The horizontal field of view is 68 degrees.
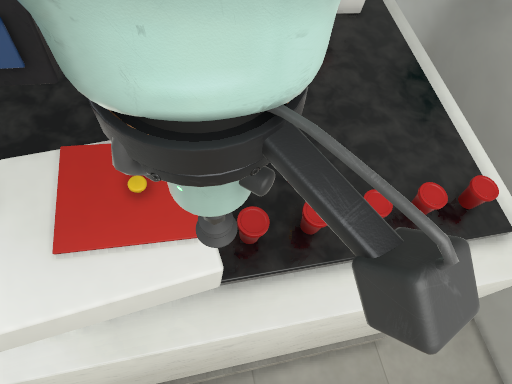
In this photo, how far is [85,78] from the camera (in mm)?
86

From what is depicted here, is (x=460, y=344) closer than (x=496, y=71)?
No

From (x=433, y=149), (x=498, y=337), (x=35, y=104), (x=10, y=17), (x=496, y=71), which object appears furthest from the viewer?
(x=498, y=337)

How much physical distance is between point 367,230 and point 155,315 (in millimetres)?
606

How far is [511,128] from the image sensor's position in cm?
132.1

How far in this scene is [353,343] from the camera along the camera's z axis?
137.4cm

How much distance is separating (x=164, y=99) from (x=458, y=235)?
0.815m

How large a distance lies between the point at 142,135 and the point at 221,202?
0.203 feet

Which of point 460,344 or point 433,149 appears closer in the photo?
point 433,149

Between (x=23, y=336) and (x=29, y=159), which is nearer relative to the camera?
(x=23, y=336)

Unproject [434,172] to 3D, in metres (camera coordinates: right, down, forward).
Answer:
(0.398, -0.043, 0.840)

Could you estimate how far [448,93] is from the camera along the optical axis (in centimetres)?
101.1

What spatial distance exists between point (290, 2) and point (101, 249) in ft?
1.610

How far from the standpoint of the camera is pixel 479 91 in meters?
1.434

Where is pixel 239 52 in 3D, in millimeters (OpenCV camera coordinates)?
(-3, -29, 79)

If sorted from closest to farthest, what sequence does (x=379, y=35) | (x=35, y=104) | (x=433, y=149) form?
(x=35, y=104) < (x=433, y=149) < (x=379, y=35)

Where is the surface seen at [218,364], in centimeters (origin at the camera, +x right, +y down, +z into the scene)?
(-10.7, 49.4, 108.0)

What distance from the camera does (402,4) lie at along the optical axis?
5.919ft

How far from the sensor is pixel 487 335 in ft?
5.061

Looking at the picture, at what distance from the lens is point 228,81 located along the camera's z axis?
0.085m

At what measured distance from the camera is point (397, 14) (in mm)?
1154

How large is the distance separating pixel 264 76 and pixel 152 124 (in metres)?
0.036

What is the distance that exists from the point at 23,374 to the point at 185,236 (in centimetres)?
33.9
